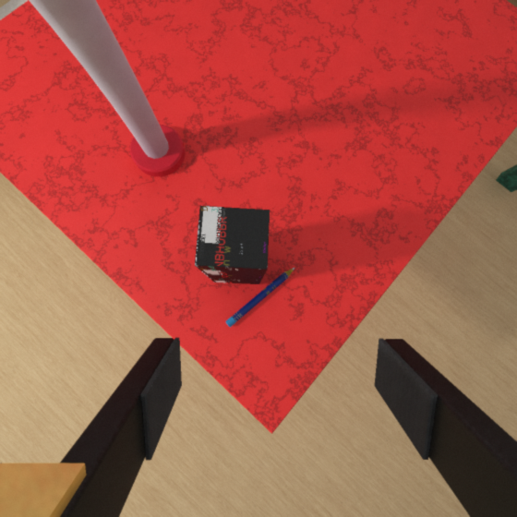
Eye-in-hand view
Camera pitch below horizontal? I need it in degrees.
roughly 79°
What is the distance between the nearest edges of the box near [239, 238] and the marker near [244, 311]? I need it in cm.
roughly 1.0 centimeters
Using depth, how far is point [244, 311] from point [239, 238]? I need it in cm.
roughly 18.3 centimeters
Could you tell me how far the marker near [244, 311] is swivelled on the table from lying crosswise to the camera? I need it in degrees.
roughly 40°
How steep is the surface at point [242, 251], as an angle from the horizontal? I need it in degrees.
roughly 0°
